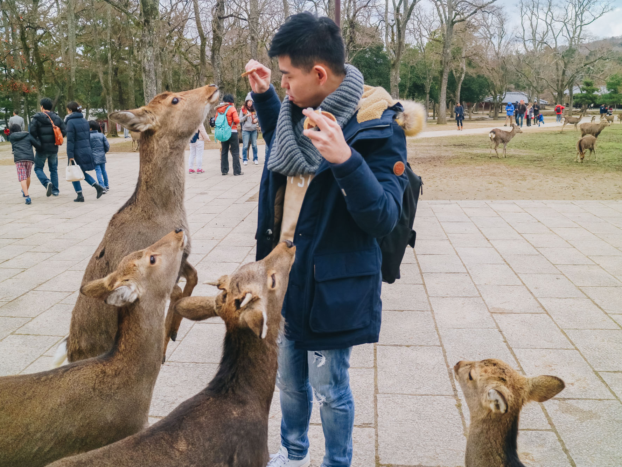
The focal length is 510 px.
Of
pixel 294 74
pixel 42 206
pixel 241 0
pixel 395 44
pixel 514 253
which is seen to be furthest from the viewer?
pixel 395 44

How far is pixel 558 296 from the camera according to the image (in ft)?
19.3

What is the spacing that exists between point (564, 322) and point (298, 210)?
3.84 metres

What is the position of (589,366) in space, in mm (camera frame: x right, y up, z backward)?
(2369, -1128, -4346)

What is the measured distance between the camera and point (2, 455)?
88.8 inches

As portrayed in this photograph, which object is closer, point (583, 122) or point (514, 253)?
point (514, 253)

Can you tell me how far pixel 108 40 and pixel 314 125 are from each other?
4205cm

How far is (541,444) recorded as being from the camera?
11.0ft

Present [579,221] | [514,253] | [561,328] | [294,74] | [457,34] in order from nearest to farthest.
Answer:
[294,74] → [561,328] → [514,253] → [579,221] → [457,34]

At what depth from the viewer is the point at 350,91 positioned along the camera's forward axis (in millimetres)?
2303

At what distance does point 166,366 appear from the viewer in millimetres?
4360

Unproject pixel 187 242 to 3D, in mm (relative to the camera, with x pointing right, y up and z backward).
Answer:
(-877, -64, -3554)

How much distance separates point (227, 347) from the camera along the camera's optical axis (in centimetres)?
244

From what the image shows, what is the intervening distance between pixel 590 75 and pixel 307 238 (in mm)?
73440

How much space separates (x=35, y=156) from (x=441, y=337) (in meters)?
12.0

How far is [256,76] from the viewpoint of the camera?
9.19 ft

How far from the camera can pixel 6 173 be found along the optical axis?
57.9 ft

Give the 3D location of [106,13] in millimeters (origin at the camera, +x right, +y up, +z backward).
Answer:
(-16004, 17176, -39188)

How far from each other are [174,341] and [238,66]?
47.6m

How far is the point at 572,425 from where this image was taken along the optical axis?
354cm

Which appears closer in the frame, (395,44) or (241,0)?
(241,0)

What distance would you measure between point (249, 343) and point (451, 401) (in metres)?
2.09
